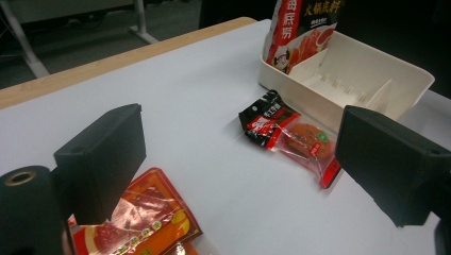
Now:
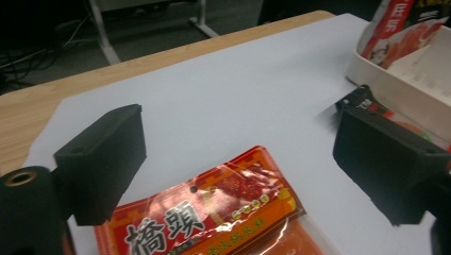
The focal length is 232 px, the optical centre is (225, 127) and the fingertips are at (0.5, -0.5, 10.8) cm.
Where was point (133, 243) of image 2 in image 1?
out of view
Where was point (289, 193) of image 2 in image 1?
[185, 215]
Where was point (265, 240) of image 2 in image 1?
out of view
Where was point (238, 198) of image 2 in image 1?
[127, 228]
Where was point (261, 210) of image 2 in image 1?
[150, 240]
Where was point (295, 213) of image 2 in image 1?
[188, 236]
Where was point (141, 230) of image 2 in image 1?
out of view
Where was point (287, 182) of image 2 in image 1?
[185, 202]
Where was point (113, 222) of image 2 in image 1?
out of view
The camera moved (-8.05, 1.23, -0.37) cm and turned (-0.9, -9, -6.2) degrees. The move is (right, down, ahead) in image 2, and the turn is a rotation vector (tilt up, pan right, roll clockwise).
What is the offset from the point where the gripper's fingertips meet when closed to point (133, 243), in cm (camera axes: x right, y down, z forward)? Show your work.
Same point in image 1: out of view, so can't triangulate
Estimated depth ≈ 19.4 cm
Right of the camera = (x - centre x) × depth / focal length = (133 - 225) × 19.4 / 232 = -7.7 cm
Down from the camera = (y - centre y) × depth / focal length = (243 - 127) × 19.4 / 232 = 9.7 cm
Offset = (right, down, depth) - fingertips = (-7.7, 9.7, 19.4) - (0.5, -0.5, 10.8) = (-8.2, 10.2, 8.6) cm
Would the fingertips close on that exact spot? no
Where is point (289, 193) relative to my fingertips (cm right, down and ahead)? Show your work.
Same point in image 1: (185, 215)
Lens distortion: small
Corrected for the turn = (185, 215) rotated by (0.9, 9, 6.2) degrees = (213, 207)
Shift in x = 213 - 289 = -76 px
Pixels from centre = 213 - 225 = -12 px
Depth = (focal length × move right - pixels from centre × move ahead) / shift = (232 × (-8.05) - (-12) × (-0.37)) / (-76) = (-1867.6 - 4.44) / (-76) = -1872.04 / (-76) = 24.6 cm
Right of the camera ≈ 6.9 cm
Down from the camera ≈ 7.1 cm
Offset = (right, down, depth) - fingertips = (6.9, 7.1, 24.6) - (0.5, -0.5, 10.8) = (6.4, 7.6, 13.8) cm
Would the fingertips close on that exact spot? no
